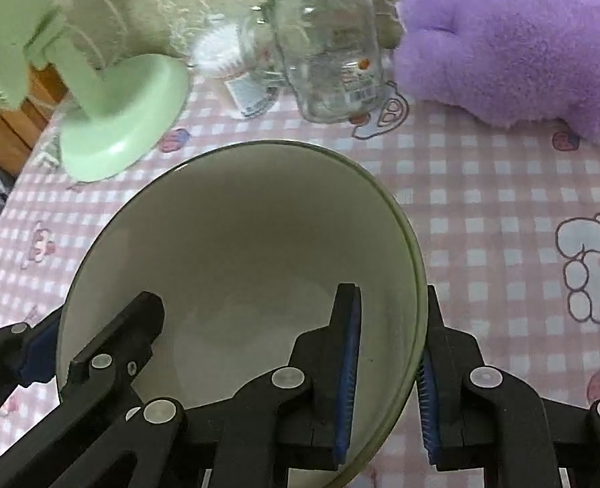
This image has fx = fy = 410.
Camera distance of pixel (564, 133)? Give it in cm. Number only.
26.7
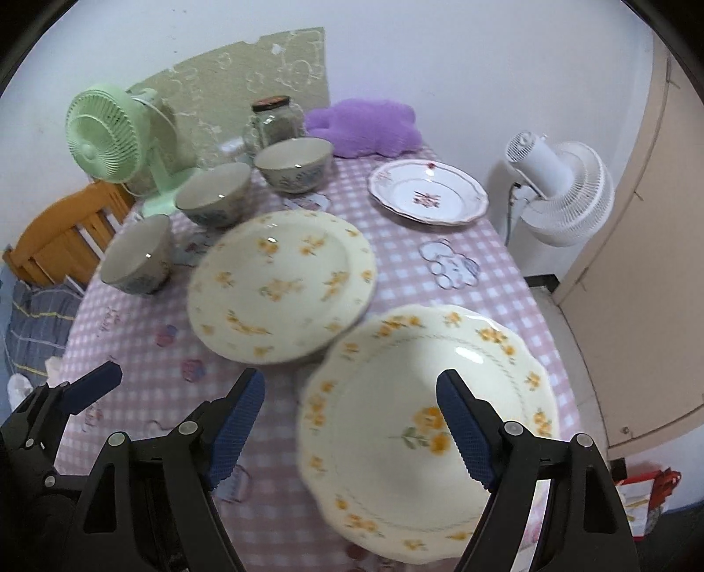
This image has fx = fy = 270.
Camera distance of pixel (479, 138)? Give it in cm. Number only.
53.7
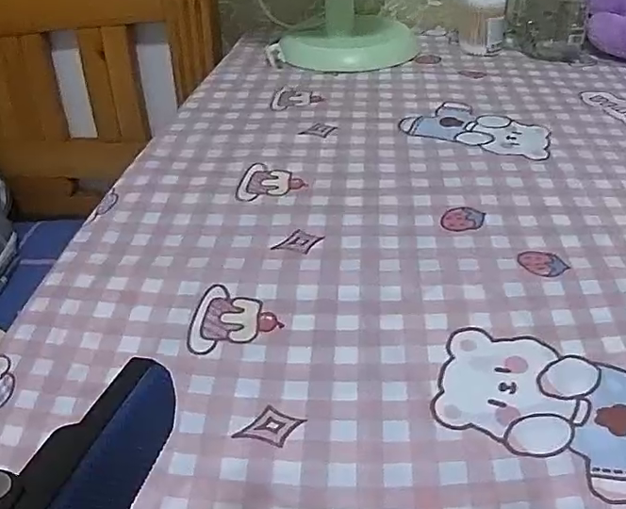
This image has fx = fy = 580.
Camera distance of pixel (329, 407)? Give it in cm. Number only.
27.4
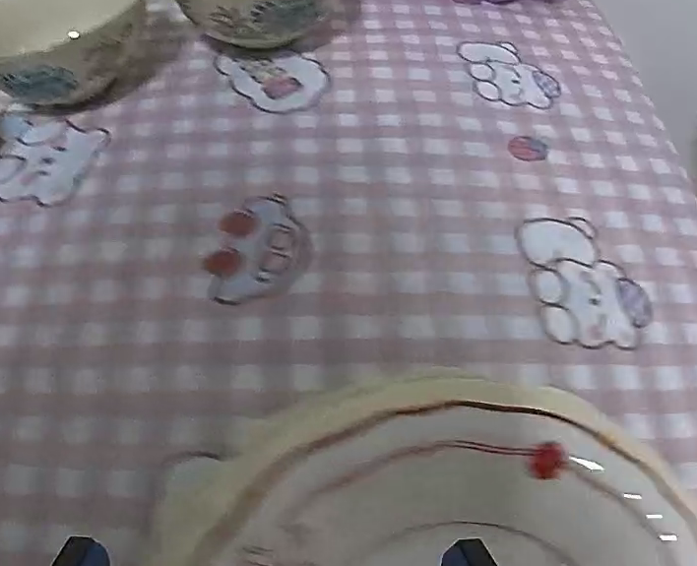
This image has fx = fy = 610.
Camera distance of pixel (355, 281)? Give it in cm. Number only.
27.8
